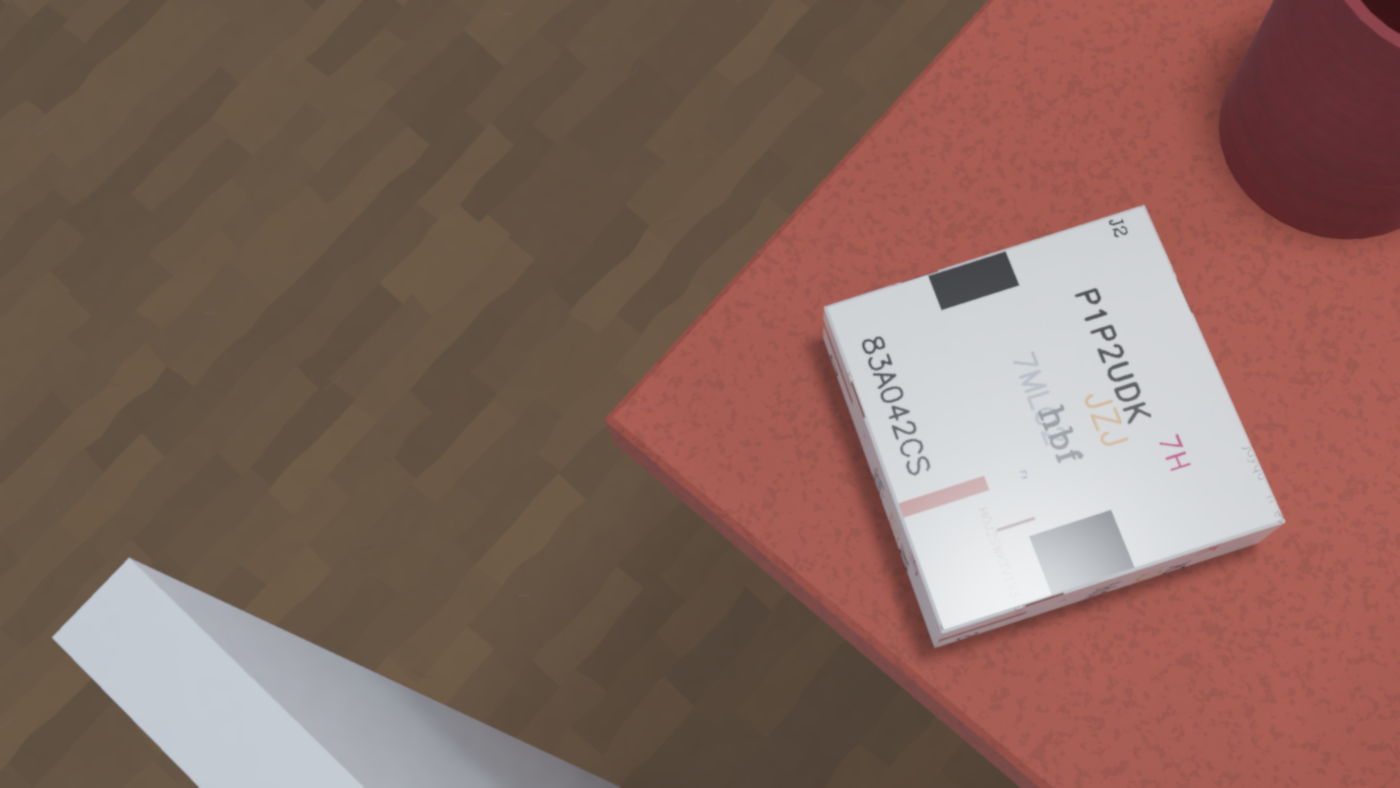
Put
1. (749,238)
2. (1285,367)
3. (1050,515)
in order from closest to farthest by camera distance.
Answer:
1. (1050,515)
2. (1285,367)
3. (749,238)

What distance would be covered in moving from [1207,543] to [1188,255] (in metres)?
0.094

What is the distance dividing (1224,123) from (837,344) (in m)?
0.136

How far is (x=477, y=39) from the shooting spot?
123.6 cm

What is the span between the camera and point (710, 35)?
1.222 meters

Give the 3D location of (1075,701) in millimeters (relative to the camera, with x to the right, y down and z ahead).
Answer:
(99, 81, 404)

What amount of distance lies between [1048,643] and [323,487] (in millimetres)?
812

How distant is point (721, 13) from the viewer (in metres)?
1.227

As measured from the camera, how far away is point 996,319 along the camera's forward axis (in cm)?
41.0

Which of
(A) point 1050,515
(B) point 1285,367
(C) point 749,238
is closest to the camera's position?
(A) point 1050,515

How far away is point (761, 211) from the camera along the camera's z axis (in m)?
1.173

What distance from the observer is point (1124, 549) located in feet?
1.275

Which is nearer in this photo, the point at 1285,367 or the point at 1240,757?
the point at 1240,757

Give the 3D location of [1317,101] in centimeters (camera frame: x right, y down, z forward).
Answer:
(15.5, -7.3, 38.6)

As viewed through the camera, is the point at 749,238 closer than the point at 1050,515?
No

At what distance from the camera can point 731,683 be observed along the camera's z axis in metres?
1.068

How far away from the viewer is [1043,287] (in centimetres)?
41.1

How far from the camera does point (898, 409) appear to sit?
0.404 meters

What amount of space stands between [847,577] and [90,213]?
3.183 ft

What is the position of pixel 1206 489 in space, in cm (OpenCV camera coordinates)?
(12.9, 2.4, 39.2)

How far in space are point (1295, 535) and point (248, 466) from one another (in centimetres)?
88.1

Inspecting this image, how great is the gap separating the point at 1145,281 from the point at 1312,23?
0.251 ft
